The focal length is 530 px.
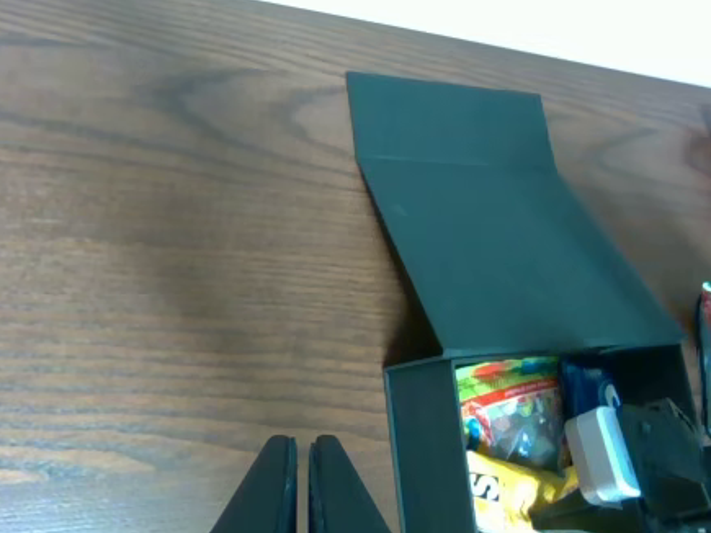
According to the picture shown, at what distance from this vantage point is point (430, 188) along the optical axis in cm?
42.3

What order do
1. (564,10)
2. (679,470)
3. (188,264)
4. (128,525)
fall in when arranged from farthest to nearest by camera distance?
(564,10), (188,264), (128,525), (679,470)

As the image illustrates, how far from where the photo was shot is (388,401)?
37.9 centimetres

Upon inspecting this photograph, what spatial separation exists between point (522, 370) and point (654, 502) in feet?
0.517

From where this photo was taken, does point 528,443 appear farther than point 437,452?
Yes

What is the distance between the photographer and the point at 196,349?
336mm

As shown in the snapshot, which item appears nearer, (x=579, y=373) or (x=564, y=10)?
(x=579, y=373)

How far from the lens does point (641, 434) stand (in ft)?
0.845

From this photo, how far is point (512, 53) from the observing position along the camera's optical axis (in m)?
0.528

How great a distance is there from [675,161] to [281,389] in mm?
485

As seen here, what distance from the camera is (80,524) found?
0.284 meters

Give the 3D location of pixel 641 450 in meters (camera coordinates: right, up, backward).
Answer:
(0.128, -0.083, -0.251)

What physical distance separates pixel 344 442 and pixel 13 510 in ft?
0.664

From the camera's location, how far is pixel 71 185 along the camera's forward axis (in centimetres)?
32.8

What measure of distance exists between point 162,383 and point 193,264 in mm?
81

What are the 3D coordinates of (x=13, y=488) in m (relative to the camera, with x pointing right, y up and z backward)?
(-0.191, -0.124, -0.275)

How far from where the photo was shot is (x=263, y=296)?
363 millimetres

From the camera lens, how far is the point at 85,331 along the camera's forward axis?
31.0 centimetres

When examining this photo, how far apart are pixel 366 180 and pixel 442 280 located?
10.2 centimetres

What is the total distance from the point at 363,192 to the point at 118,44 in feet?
0.686

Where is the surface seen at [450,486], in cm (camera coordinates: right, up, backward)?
(5.5, -12.9, -31.5)

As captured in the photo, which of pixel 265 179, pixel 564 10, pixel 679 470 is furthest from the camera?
pixel 564 10

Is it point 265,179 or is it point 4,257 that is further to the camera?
point 265,179
